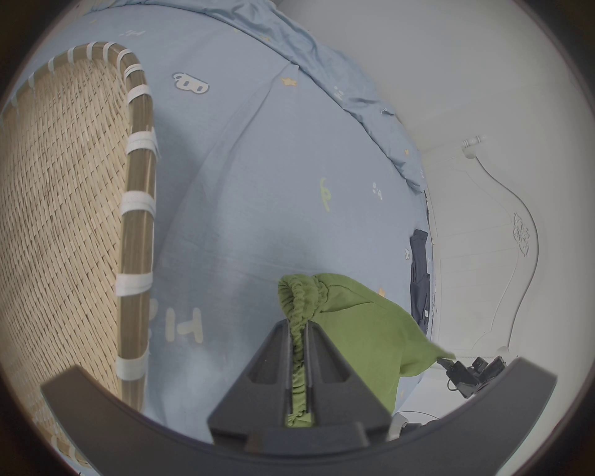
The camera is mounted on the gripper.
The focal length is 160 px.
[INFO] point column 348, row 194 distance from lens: 0.266 meters
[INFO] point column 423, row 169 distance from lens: 0.685 meters
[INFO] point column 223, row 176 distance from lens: 0.138 meters
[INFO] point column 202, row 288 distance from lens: 0.112 meters
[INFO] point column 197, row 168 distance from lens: 0.123 meters
